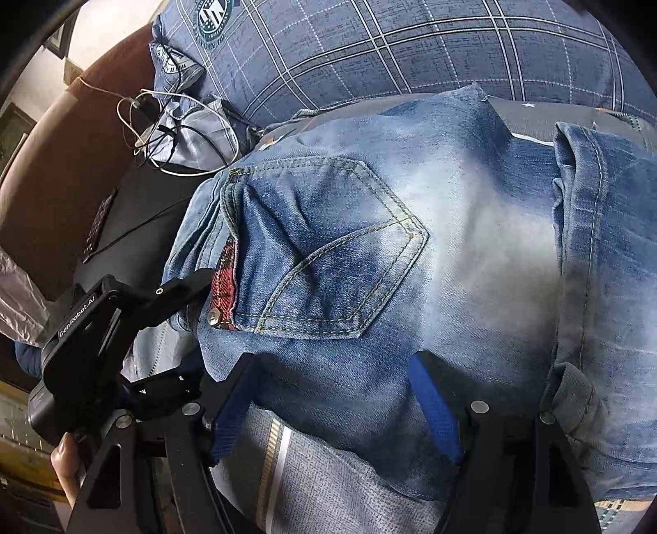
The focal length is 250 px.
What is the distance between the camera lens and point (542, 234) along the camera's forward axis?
3.69 inches

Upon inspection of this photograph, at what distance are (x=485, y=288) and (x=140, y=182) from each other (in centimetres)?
53.4

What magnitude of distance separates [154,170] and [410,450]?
0.530m

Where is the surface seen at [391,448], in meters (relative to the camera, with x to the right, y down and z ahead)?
(0.029, 0.073, 0.098)

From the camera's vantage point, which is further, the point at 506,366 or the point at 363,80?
the point at 363,80

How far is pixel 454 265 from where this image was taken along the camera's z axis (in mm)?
108

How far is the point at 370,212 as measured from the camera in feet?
0.419

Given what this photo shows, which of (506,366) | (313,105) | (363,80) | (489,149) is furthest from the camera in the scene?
(313,105)

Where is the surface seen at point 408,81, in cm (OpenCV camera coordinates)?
(8.6, -22.8, 19.8)

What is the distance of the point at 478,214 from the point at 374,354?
0.086 m

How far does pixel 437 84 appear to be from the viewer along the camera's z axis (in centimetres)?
18.7

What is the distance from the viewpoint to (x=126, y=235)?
0.329m

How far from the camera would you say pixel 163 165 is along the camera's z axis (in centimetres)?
34.4

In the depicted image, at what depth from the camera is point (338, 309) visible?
12.1cm

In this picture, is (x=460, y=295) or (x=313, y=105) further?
(x=313, y=105)

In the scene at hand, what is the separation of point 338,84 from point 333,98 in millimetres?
23

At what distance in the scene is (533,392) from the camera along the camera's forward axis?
3.06 inches
